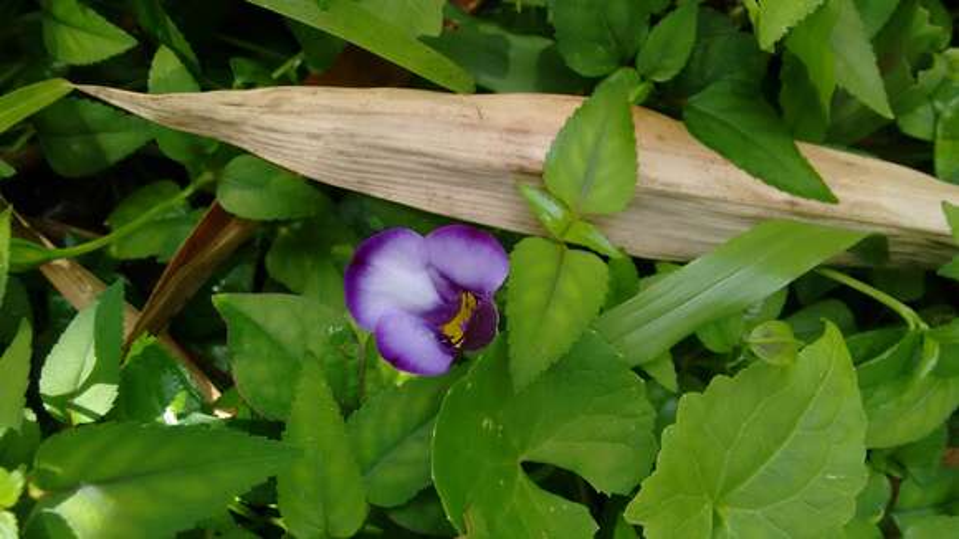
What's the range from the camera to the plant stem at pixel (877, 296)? 35.6 cm.
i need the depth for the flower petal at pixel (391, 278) 33.4 cm.
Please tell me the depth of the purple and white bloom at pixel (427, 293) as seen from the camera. 33.7 cm.
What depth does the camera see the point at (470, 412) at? 31.6 cm.
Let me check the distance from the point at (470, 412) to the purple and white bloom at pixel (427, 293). 3.0 cm.
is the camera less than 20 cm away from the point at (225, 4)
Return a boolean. False
